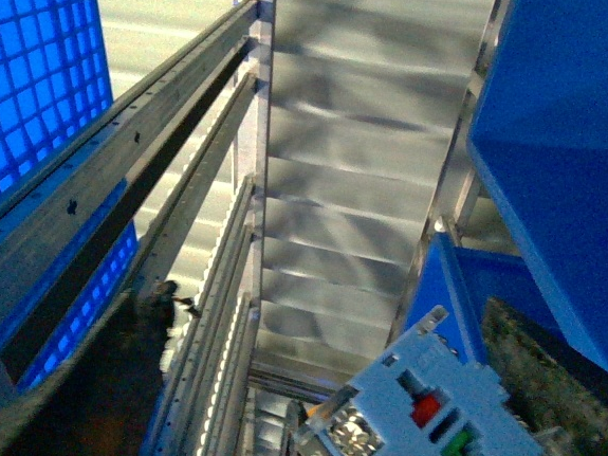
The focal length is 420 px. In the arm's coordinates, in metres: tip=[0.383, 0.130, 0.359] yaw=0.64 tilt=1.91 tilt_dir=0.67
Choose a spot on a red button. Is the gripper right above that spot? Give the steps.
Red button: pixel (428, 414)
Spot straight below the gripper: (428, 333)
Error right in the image ≈ -0.018 m
Error up in the image ≈ 0.002 m
Image right, in the arm's axes = (cos(yaw), sin(yaw)) = (cos(0.64), sin(0.64)) = (0.802, 0.597)
Image up, in the arm's axes = (-sin(yaw), cos(yaw)) = (-0.597, 0.802)
Move = error right * image right + error up * image up = -0.018 * (0.802, 0.597) + 0.002 * (-0.597, 0.802) = (-0.016, -0.009) m
Target = tip + move = (0.383, 0.130) + (-0.016, -0.009) = (0.367, 0.121) m
Distance to move = sqrt((-0.016)^2 + (-0.009)^2) = 0.018 m
Lined up (within 0.02 m)? 0.018 < 0.02, so yes
